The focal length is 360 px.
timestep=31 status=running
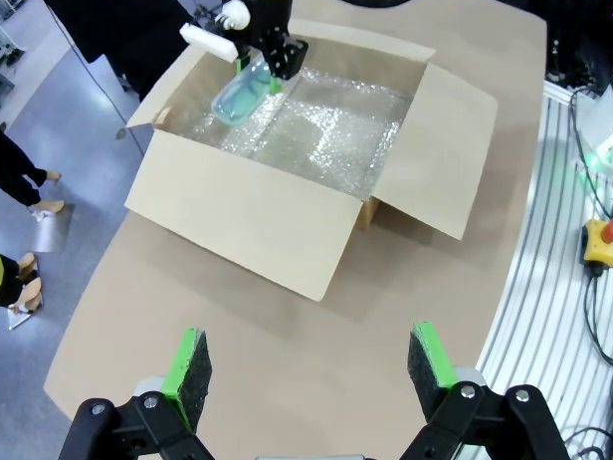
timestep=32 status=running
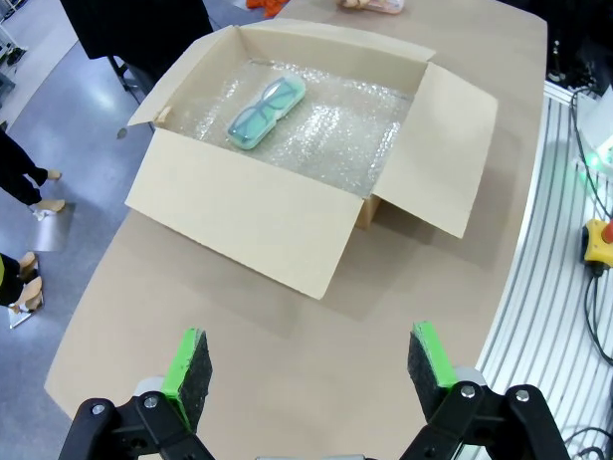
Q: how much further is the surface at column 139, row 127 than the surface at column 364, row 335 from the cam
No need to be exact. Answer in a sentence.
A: The surface at column 139, row 127 is 1375 millimetres farther back.
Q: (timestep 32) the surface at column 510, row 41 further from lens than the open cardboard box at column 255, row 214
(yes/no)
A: Yes.
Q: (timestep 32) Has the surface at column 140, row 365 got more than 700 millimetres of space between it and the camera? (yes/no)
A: No.
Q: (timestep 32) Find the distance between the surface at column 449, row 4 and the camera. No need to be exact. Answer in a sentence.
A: It's 685 millimetres away.
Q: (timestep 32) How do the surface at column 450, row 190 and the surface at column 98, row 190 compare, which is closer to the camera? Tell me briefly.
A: The surface at column 450, row 190, it seems.
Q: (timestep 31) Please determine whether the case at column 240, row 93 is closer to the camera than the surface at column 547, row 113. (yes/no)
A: Yes.
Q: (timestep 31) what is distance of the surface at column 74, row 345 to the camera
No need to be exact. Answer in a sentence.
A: It's roughly 499 millimetres from the lens.
